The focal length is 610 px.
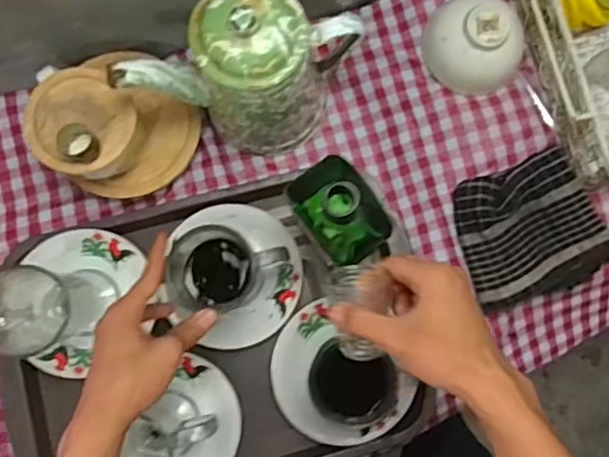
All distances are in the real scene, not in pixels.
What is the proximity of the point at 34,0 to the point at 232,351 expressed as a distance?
376mm

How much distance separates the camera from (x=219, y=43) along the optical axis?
0.49 meters

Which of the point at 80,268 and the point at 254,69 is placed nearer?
the point at 254,69

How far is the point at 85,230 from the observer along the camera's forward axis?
2.175 feet

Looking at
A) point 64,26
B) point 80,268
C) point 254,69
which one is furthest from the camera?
point 80,268

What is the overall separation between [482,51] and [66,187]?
0.46m

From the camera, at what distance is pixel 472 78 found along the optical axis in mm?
619

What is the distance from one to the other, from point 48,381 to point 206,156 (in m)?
0.28

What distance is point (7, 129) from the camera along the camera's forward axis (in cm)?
69.0

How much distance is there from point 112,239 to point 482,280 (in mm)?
387

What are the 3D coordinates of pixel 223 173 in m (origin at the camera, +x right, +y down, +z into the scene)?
(-0.085, -0.063, 0.680)

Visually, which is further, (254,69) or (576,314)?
(576,314)

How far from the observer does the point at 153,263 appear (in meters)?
0.52

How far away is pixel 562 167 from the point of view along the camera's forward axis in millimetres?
611

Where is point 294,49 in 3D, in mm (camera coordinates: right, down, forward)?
(-6, -149, 502)

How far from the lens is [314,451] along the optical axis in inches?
25.48

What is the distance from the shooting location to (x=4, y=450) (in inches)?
26.06

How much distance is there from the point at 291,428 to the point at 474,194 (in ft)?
1.01

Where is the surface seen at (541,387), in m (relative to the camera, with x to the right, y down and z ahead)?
(0.521, 0.343, 1.302)

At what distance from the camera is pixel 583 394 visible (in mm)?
1315

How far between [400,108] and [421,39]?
0.259 ft

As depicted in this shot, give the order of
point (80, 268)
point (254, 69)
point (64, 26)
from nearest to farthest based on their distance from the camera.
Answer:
point (254, 69) < point (64, 26) < point (80, 268)
